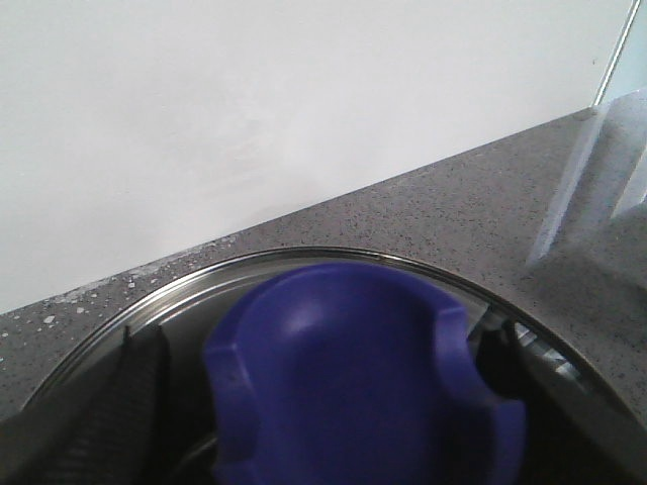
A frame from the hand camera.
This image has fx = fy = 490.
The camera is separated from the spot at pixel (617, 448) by 7 centimeters.
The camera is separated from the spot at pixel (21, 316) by 34 centimeters.
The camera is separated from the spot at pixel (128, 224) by 36 centimeters.
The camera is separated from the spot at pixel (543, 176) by 51 centimeters.
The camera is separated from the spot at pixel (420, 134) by 49 centimeters.
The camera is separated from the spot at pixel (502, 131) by 57 centimeters.
